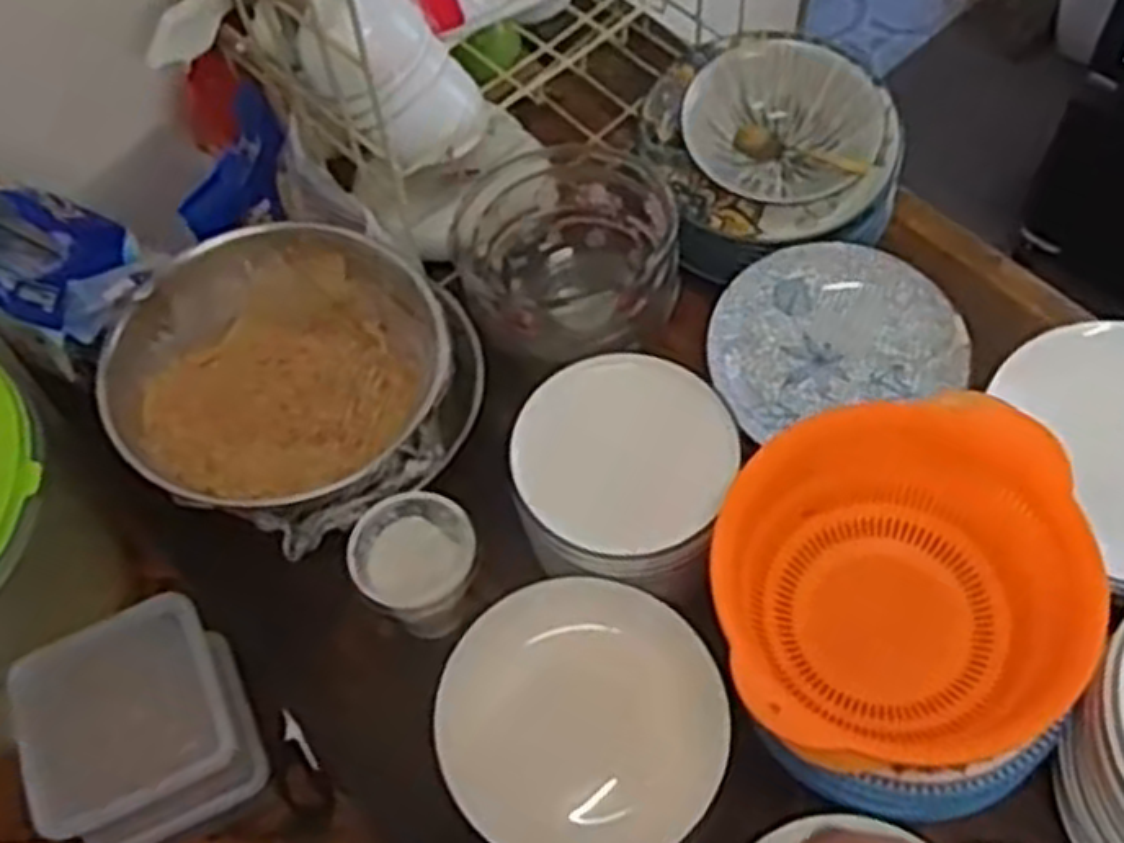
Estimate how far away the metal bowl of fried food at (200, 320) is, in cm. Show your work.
Opposite edges: (97, 364), (452, 364)
Physical size: about 27.0 cm
Size in pixels = 452 - 97 = 355 px
Focal length: about 1150 px
Distance from the camera = focal length * physical size / size in pixels = 1150 * 27.0 / 355 = 87.5 cm
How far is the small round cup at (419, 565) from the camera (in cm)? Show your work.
Opposite edges: (416, 490), (417, 637)
Physical size: about 11.0 cm
Size in pixels = sqrt((417 - 416)^2 + (637 - 490)^2) = 147 px
Distance from the camera = focal length * physical size / size in pixels = 1150 * 11.0 / 147 = 86.1 cm
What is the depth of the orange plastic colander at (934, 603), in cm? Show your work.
Opposite edges: (710, 580), (1107, 580)
Physical size: about 25.8 cm
Size in pixels = 1107 - 710 = 397 px
Distance from the camera = focal length * physical size / size in pixels = 1150 * 25.8 / 397 = 74.7 cm
